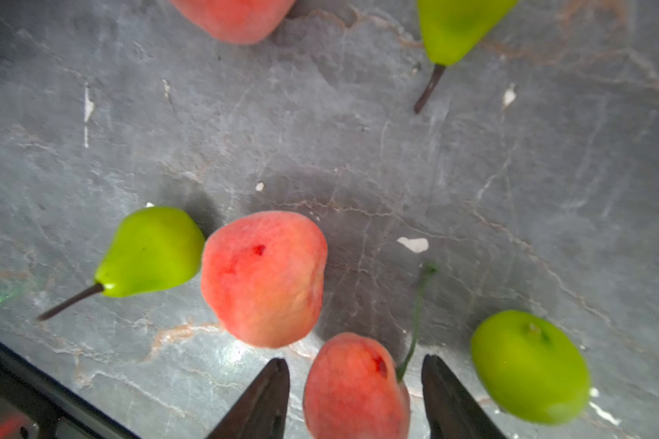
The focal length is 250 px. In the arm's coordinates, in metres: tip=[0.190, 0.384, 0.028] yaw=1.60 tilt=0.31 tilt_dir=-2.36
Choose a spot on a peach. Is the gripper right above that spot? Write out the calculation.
Peach: pixel (353, 395)
Going straight down, the gripper lands at: (351, 370)
Error right in the picture ~ 0.005 m
Error up in the picture ~ 0.011 m, after correcting for the viewing angle (in raw pixels, the point is below the landing spot)
Picture right, in the arm's axes = (cos(yaw), sin(yaw)) = (cos(1.60), sin(1.60)) = (-0.029, 1.000)
Picture up, in the arm's axes = (-sin(yaw), cos(yaw)) = (-1.000, -0.029)
Move = error right * picture right + error up * picture up = 0.005 * (-0.029, 1.000) + 0.011 * (-1.000, -0.029) = (-0.011, 0.005) m
New position = tip + move = (0.190, 0.384) + (-0.011, 0.005) = (0.179, 0.389) m
Distance to move = sqrt((-0.011)**2 + 0.005**2) = 0.012 m
Lined up (within 0.02 m)? 0.012 < 0.02, so yes
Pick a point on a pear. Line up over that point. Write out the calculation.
Pear: pixel (529, 366)
Going straight down, the gripper lands at: (351, 370)
Error right in the picture ~ 0.055 m
Error up in the picture ~ 0.016 m
Picture right, in the arm's axes = (cos(yaw), sin(yaw)) = (cos(1.60), sin(1.60)) = (-0.029, 1.000)
Picture up, in the arm's axes = (-sin(yaw), cos(yaw)) = (-1.000, -0.029)
Move = error right * picture right + error up * picture up = 0.055 * (-0.029, 1.000) + 0.016 * (-1.000, -0.029) = (-0.018, 0.055) m
New position = tip + move = (0.190, 0.384) + (-0.018, 0.055) = (0.172, 0.439) m
Distance to move = sqrt((-0.018)**2 + 0.055**2) = 0.058 m
Lined up before moving (within 0.02 m)? 0.058 >= 0.02, so no
